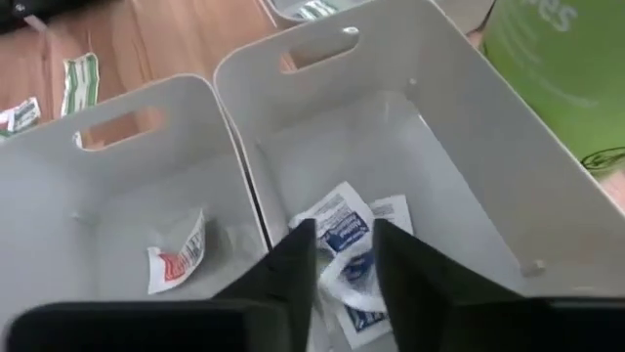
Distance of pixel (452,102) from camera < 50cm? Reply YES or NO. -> YES
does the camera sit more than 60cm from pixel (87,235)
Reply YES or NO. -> NO
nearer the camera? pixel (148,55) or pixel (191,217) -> Pixel (191,217)
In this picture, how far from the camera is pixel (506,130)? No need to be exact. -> ~16cm
